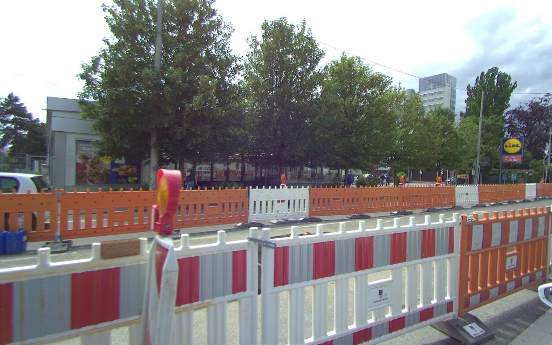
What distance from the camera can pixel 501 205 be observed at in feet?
47.9

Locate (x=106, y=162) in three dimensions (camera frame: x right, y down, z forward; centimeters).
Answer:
(-1015, -72, 1678)

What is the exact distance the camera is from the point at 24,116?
68.3 m

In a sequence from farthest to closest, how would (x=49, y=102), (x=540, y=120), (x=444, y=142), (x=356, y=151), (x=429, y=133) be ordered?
(x=540, y=120), (x=444, y=142), (x=429, y=133), (x=356, y=151), (x=49, y=102)

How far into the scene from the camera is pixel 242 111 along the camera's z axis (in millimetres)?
14117

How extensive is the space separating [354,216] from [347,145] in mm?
10845

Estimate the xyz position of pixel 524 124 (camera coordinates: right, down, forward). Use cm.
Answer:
(6163, -1210, 7070)

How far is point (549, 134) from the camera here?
63.3 meters

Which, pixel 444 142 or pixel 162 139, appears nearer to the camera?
pixel 162 139

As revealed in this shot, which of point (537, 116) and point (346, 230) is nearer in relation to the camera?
point (346, 230)

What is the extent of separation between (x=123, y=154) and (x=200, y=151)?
13.2 ft

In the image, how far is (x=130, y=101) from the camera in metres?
12.4

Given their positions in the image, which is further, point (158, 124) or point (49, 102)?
point (49, 102)

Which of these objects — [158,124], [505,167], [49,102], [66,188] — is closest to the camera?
[66,188]

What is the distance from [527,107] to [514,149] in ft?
139

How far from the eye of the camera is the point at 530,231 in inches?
141

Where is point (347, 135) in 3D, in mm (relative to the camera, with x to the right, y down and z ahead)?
(4788, -2603, 19472)

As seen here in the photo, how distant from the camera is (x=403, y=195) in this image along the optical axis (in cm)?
1151

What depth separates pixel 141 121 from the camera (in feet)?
40.2

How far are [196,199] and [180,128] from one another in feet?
17.5

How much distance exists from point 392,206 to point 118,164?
15549mm

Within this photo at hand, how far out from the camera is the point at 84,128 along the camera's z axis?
1589 centimetres

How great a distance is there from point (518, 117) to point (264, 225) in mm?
86448
